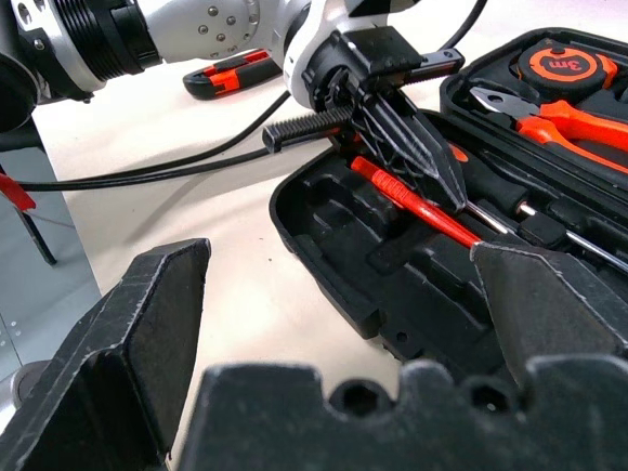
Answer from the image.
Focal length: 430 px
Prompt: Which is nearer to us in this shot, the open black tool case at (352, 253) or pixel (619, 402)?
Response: Pixel (619, 402)

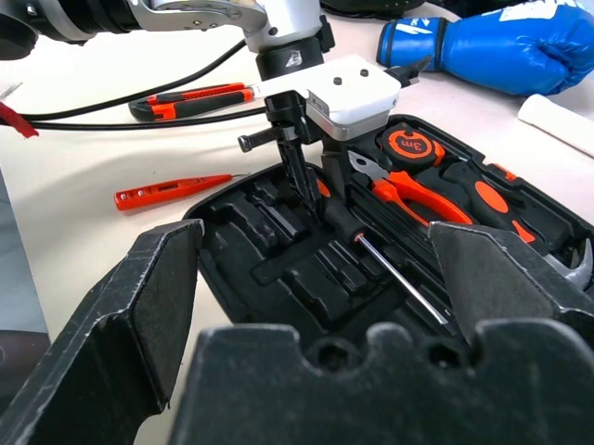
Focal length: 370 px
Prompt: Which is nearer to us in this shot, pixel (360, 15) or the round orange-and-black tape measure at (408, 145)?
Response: The round orange-and-black tape measure at (408, 145)

